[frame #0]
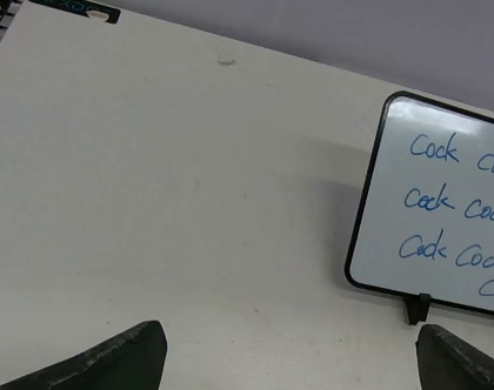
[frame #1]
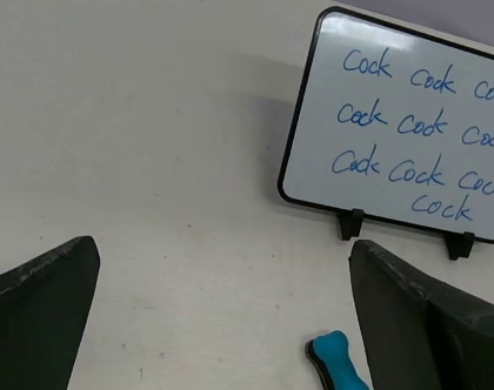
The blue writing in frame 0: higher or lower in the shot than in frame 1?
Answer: lower
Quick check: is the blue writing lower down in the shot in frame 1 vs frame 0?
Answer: no
